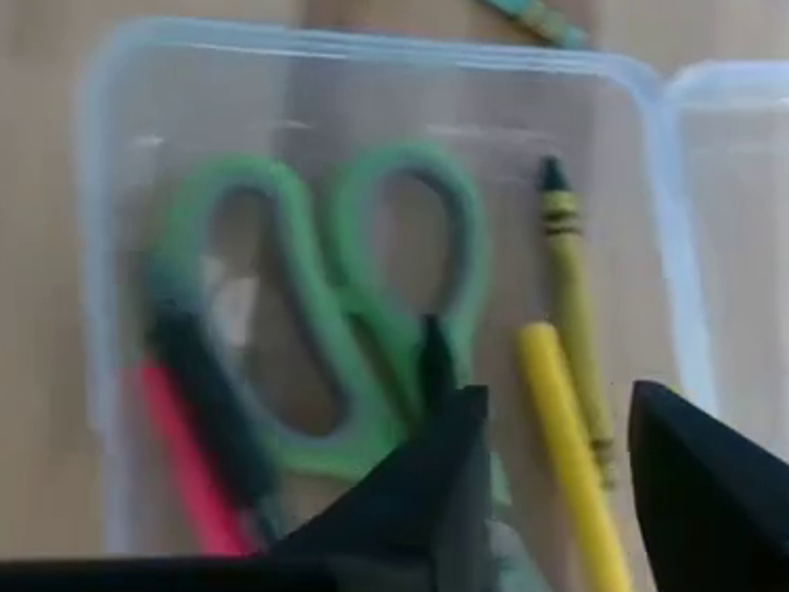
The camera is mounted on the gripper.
Suppose something hits the thin green crayon on the side opposite the green-handled scissors. Does the thin green crayon move left or right in the image? Left
Suppose a robot drags the thin green crayon a little to the right. Relative to the image, is that away from the centre or toward the centre? Away from the centre
